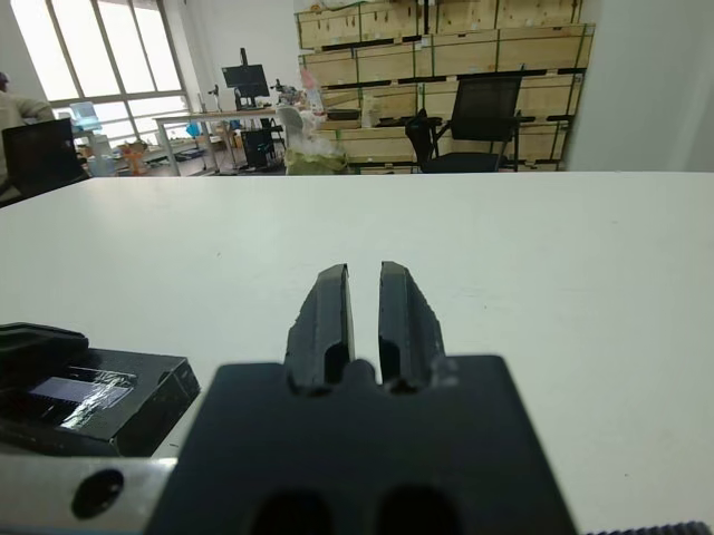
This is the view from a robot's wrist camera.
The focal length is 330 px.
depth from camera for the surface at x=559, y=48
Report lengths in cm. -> ~228.5 centimetres.
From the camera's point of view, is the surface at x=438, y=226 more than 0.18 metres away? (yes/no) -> Yes.
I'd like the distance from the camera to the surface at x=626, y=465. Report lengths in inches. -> ~5.8 inches.
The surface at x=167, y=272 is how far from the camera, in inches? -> ~13.5 inches.
